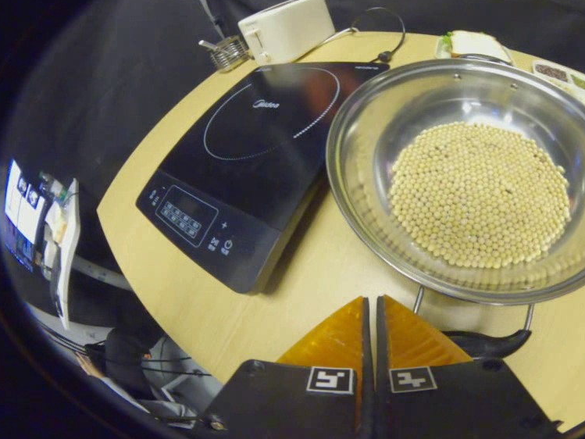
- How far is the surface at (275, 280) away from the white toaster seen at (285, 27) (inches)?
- 19.9in
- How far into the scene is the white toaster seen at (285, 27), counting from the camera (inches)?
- 14.4in
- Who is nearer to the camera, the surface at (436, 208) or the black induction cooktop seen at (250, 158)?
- the surface at (436, 208)
